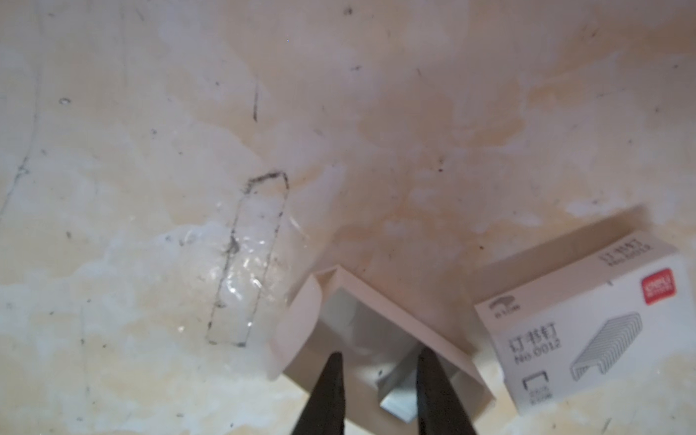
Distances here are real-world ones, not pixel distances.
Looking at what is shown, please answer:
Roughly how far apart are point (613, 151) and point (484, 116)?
3.9 cm

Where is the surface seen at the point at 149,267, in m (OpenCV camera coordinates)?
(-0.058, 0.013, 0.107)

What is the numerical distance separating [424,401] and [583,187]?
0.070 metres

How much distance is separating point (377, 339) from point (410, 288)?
17mm

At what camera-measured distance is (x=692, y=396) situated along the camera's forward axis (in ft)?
0.369

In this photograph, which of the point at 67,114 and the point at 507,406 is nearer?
the point at 67,114

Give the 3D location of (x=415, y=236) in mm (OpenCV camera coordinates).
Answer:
(21, 5, 99)

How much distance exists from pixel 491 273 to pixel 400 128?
0.166 feet

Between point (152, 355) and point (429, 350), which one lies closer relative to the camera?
point (429, 350)

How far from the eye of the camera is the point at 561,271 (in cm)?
9.7

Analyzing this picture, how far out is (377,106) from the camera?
8.7cm

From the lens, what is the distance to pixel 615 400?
0.115 meters

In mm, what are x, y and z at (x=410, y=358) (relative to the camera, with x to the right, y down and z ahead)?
(18, 38, 99)

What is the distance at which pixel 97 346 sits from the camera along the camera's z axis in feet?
0.383

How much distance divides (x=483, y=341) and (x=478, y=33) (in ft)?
0.288

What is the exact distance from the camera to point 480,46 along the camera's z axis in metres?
0.081

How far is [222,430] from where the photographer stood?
0.413 feet

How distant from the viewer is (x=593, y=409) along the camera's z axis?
11.6 cm

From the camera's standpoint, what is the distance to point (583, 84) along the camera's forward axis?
8.2 cm

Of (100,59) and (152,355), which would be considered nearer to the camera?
(100,59)

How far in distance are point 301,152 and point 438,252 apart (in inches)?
1.91
